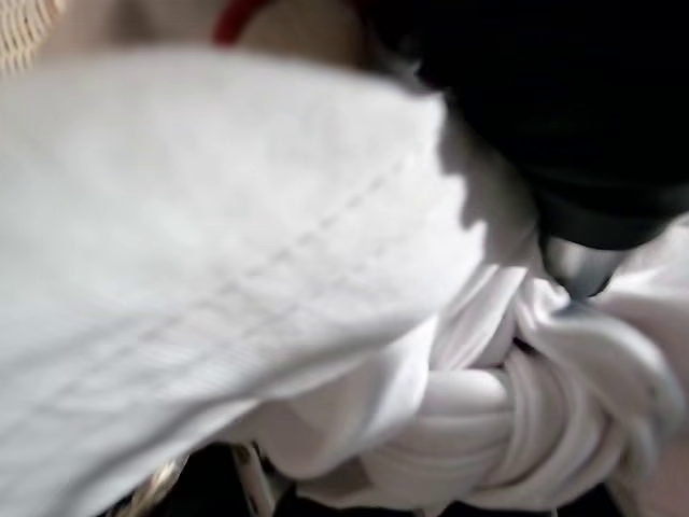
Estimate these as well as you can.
The spot at 25,275 lies at roughly 53 millimetres from the camera.
The spot at 321,322 lies at roughly 61 millimetres from the camera.
The spot at 412,65 lies at roughly 60 millimetres from the camera.
